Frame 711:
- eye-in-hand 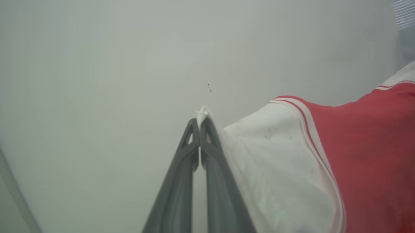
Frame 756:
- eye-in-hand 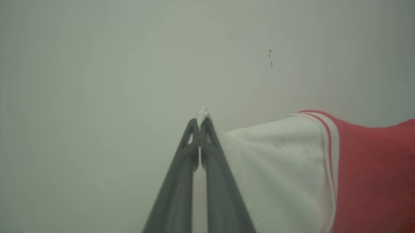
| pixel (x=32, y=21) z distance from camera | 26 cm |
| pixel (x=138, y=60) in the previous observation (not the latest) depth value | 59 cm |
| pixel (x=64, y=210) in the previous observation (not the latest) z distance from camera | 55 cm |
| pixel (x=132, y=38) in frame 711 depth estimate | 58 cm |
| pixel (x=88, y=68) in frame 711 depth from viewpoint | 56 cm |
